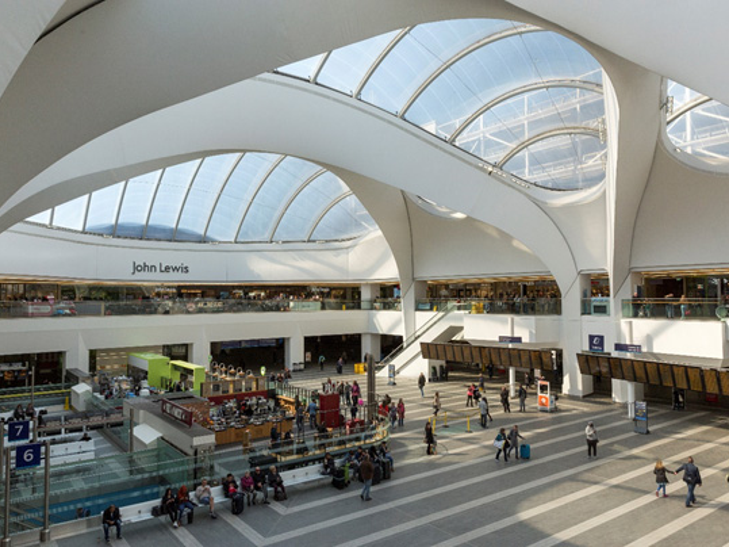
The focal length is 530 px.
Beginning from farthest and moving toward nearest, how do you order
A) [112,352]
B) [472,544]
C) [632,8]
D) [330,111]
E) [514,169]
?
[112,352]
[514,169]
[330,111]
[472,544]
[632,8]

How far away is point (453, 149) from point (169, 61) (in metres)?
18.5

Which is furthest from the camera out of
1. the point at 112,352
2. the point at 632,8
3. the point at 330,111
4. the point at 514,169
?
the point at 112,352

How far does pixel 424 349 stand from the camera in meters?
31.0

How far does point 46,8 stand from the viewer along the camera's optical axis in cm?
323

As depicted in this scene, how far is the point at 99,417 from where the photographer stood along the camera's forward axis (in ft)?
67.5

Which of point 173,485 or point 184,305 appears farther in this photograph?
point 184,305

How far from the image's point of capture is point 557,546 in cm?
1048

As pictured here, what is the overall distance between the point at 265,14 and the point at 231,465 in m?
11.2

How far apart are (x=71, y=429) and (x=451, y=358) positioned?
60.9 feet

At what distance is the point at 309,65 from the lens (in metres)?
20.9

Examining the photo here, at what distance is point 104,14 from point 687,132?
22.8 meters

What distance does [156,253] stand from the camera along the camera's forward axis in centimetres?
3638

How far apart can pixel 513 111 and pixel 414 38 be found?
6144 millimetres

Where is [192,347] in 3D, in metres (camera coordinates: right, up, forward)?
(-10.72, -4.60, 33.28)

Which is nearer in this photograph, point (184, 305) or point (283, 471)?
point (283, 471)

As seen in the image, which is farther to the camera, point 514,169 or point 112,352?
point 112,352

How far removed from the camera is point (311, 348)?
150 ft

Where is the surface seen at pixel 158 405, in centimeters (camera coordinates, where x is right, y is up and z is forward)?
(-770, -494, 1995)

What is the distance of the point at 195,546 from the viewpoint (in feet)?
35.5

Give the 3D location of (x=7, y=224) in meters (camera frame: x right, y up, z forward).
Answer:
(-9.43, 1.30, 14.05)

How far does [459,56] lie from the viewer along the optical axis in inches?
854

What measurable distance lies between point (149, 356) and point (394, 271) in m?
17.3
